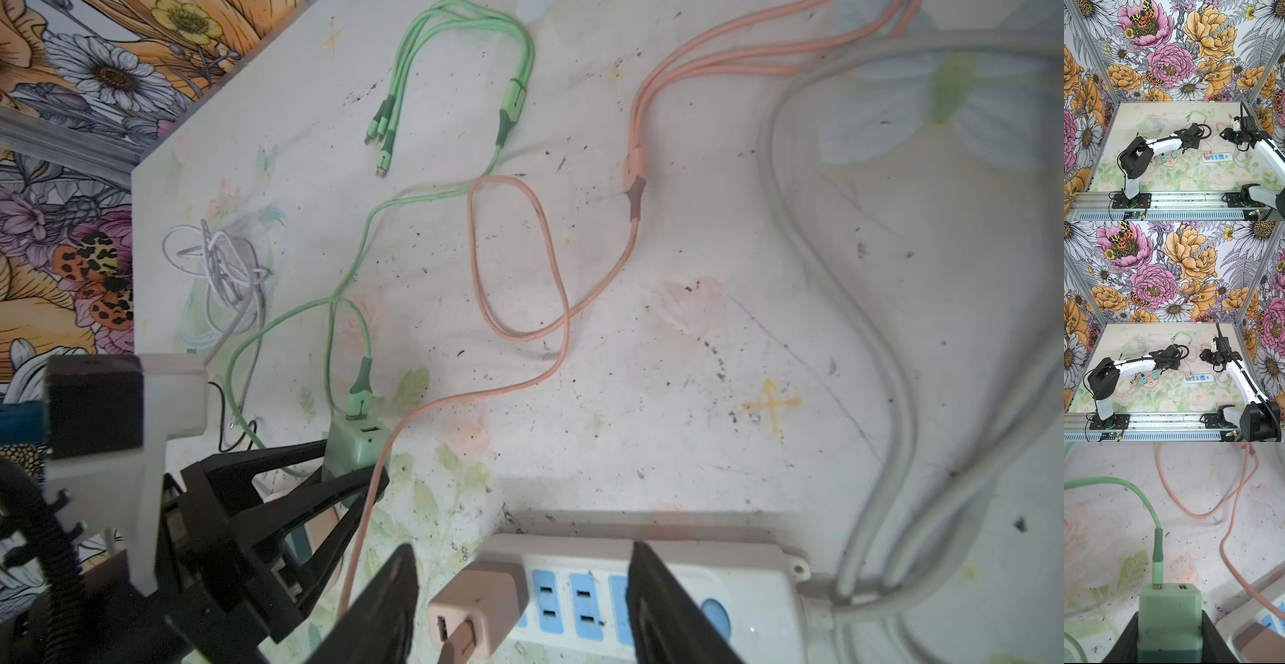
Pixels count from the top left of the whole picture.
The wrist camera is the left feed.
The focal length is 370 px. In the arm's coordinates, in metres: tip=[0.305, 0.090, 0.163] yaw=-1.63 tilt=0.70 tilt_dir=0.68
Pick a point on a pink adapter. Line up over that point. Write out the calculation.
Pink adapter: pixel (478, 609)
Spot straight below the gripper: (640, 447)
Offset right in the picture ≈ -0.068 m
Offset up in the picture ≈ -0.072 m
Picture right, in the arm's axes = (cos(yaw), sin(yaw)) = (cos(-1.63), sin(-1.63)) = (-0.059, -0.998)
Picture up, in the arm's axes = (-sin(yaw), cos(yaw)) = (0.998, -0.059)
Move = offset right × picture right + offset up × picture up = -0.068 × (-0.059, -0.998) + (-0.072) × (0.998, -0.059) = (-0.068, 0.072) m
New position = tip + move = (0.305, 0.090) + (-0.068, 0.072) = (0.237, 0.162) m
Length of the move = √((-0.068)² + 0.072²) = 0.099 m
Lined up before the move (within 0.02 m)? 0.099 ≥ 0.02, so no
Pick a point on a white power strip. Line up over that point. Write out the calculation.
White power strip: pixel (749, 580)
Spot straight below the gripper: (640, 447)
Offset right in the picture ≈ 0.054 m
Offset up in the picture ≈ -0.048 m
Picture right, in the arm's axes = (cos(yaw), sin(yaw)) = (cos(-1.63), sin(-1.63)) = (-0.059, -0.998)
Picture up, in the arm's axes = (-sin(yaw), cos(yaw)) = (0.998, -0.059)
Move = offset right × picture right + offset up × picture up = 0.054 × (-0.059, -0.998) + (-0.048) × (0.998, -0.059) = (-0.051, -0.051) m
New position = tip + move = (0.305, 0.090) + (-0.051, -0.051) = (0.254, 0.039) m
Length of the move = √((-0.051)² + (-0.051)²) = 0.072 m
Lined up before the move (within 0.02 m)? 0.072 ≥ 0.02, so no
